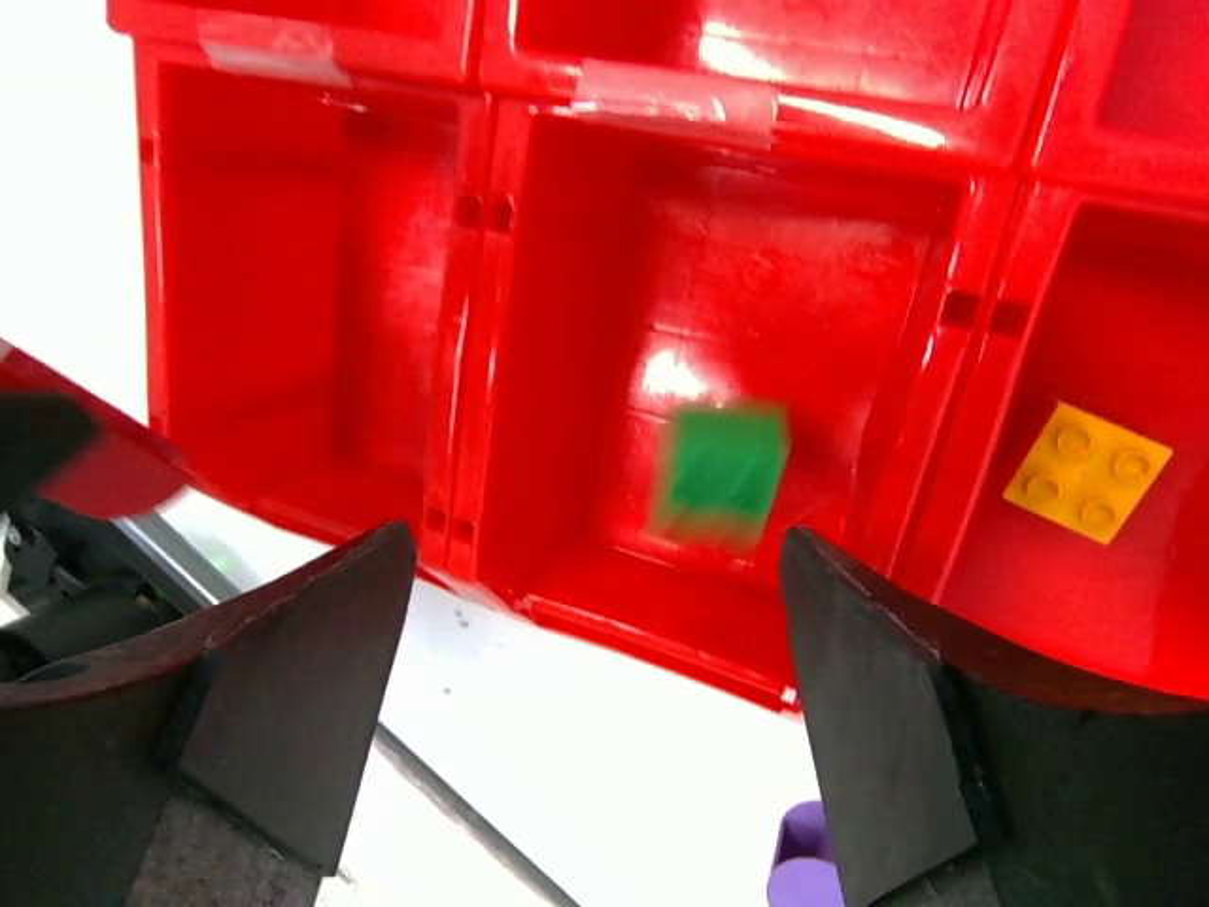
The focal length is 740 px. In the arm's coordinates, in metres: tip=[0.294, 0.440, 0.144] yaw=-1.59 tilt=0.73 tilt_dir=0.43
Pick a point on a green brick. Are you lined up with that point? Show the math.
Green brick: at (722, 473)
Spot straight below the gripper: (702, 452)
Error right in the picture ≈ 0.007 m
Error up in the picture ≈ -0.006 m
Picture right, in the arm's axes = (cos(yaw), sin(yaw)) = (cos(-1.59), sin(-1.59)) = (-0.019, -1.000)
Picture up, in the arm's axes = (-sin(yaw), cos(yaw)) = (1.000, -0.019)
Move = error right · picture right + error up · picture up = 0.007 · (-0.019, -1.000) + (-0.006) · (1.000, -0.019) = (-0.006, -0.007) m
Target = tip + move = (0.294, 0.440) + (-0.006, -0.007) = (0.288, 0.433) m
Length of the move = √((-0.006)² + (-0.007)²) = 0.009 m
Lined up (within 0.02 m)? 0.009 < 0.02, so yes
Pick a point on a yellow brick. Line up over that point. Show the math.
Yellow brick: at (1087, 473)
Spot straight below the gripper: (702, 452)
Error right in the picture ≈ 0.106 m
Error up in the picture ≈ -0.002 m
Picture right, in the arm's axes = (cos(yaw), sin(yaw)) = (cos(-1.59), sin(-1.59)) = (-0.019, -1.000)
Picture up, in the arm's axes = (-sin(yaw), cos(yaw)) = (1.000, -0.019)
Move = error right · picture right + error up · picture up = 0.106 · (-0.019, -1.000) + (-0.002) · (1.000, -0.019) = (-0.004, -0.106) m
Target = tip + move = (0.294, 0.440) + (-0.004, -0.106) = (0.290, 0.334) m
Length of the move = √((-0.004)² + (-0.106)²) = 0.106 m
Lined up before moving (within 0.02 m)? 0.106 ≥ 0.02, so no
